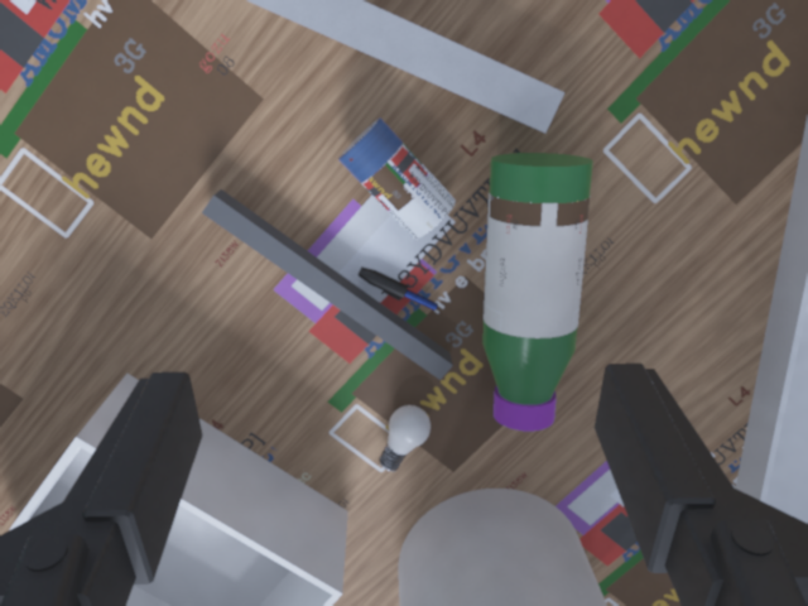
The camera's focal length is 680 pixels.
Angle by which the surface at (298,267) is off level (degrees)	1
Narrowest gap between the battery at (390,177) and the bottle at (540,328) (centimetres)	1.5
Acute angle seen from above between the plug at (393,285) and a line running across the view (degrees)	27
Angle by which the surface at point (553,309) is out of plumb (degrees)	76
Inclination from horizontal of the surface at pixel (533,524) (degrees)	90
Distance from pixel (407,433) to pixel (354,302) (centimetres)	7.3
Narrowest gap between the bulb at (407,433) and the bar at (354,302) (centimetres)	2.2
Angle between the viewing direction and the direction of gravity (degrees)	20
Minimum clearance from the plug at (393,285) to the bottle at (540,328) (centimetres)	2.4
